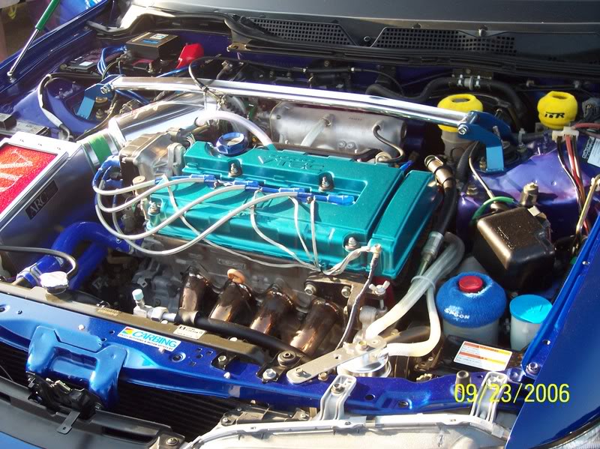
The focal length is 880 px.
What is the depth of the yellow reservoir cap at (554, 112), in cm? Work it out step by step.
Edge pixels: (536, 110), (578, 110)
Actual span ≈ 7.8 cm
Apparent span = 578 − 536 = 42 px
Depth = focal length × actual span / apparent span = 880 × 7.8 / 42 = 163.4 cm
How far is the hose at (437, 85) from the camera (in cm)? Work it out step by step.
Edge pixels: (368, 85), (525, 110)
Actual span ≈ 32.9 cm
Apparent span = √((525 − 368)² + (110 − 85)²) = 159 px
Depth = focal length × actual span / apparent span = 880 × 32.9 / 159 = 182.1 cm
